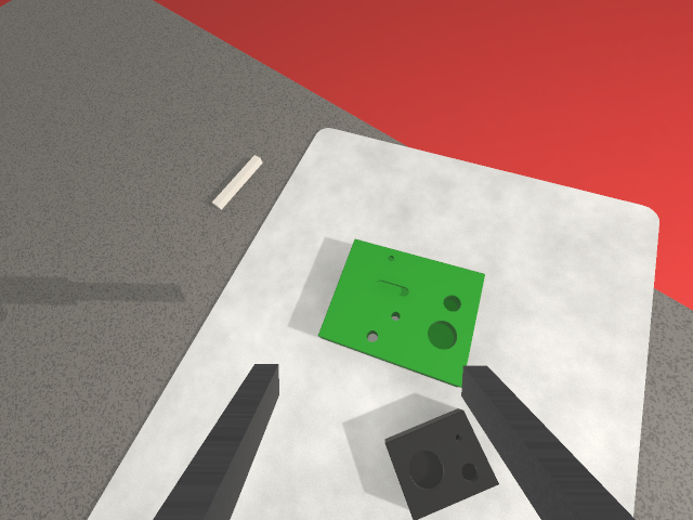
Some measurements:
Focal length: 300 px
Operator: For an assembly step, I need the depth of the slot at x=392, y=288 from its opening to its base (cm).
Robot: ~0.3 centimetres.
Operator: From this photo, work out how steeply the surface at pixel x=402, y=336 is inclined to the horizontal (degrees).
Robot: ~0 deg.
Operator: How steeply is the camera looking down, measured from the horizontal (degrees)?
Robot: ~66 deg.
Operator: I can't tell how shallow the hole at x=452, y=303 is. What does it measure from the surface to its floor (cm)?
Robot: ~1.4 centimetres.
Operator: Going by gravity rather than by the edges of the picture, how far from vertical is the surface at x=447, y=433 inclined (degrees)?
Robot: ~90 deg.
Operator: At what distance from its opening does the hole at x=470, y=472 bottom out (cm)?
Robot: ~0.5 centimetres.
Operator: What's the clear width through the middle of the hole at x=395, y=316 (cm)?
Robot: ~0.7 centimetres.
